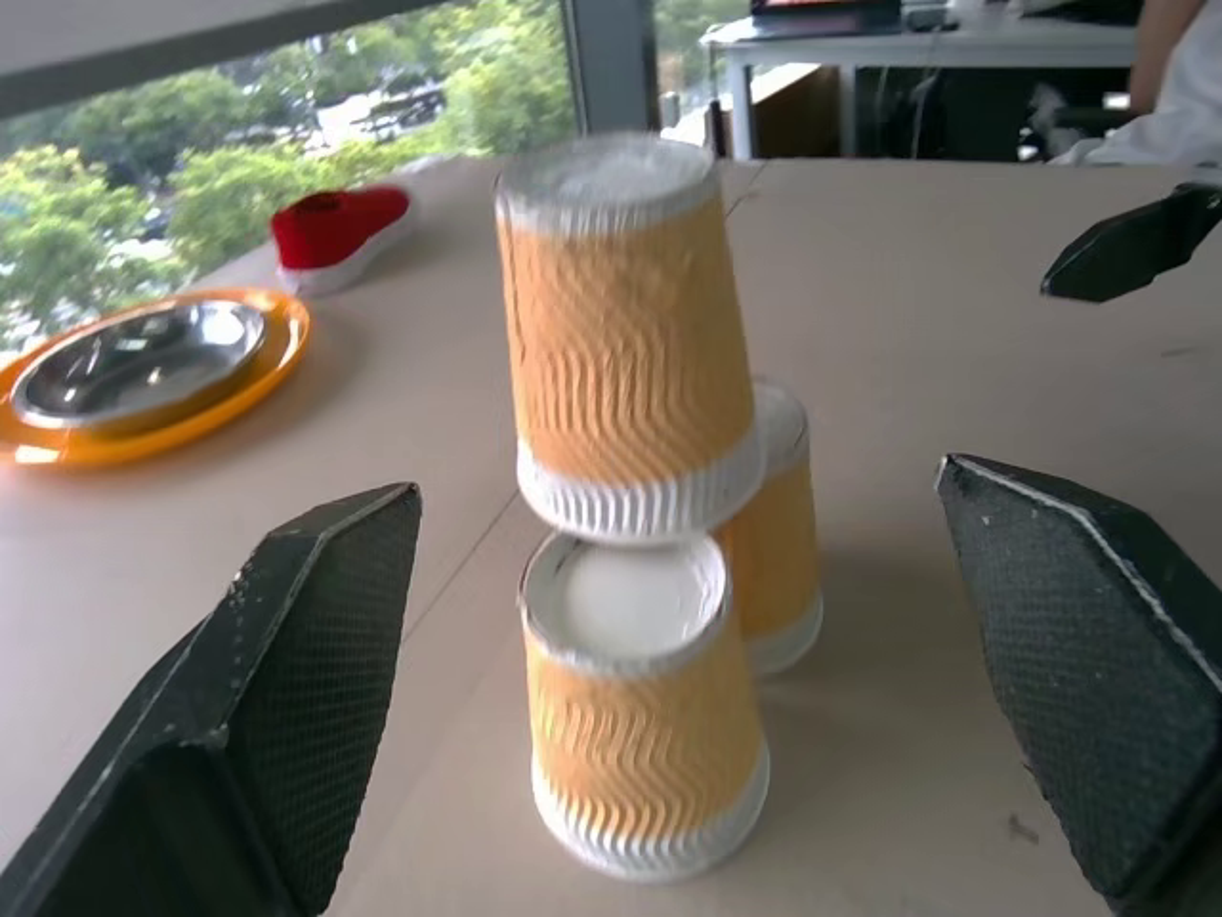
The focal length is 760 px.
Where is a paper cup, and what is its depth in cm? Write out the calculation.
Pixel: (652, 753)
Edges: (532, 714), (753, 698)
Size in the image = √((753 - 532)² + (714 - 698)²) = 222 px
True size ≈ 6.0 cm
Distance from the camera = focal length · true size / size in the image = 760 · 6.0 / 222 = 20.5 cm
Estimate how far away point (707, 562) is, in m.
0.187
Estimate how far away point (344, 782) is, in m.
0.073
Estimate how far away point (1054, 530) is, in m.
0.076
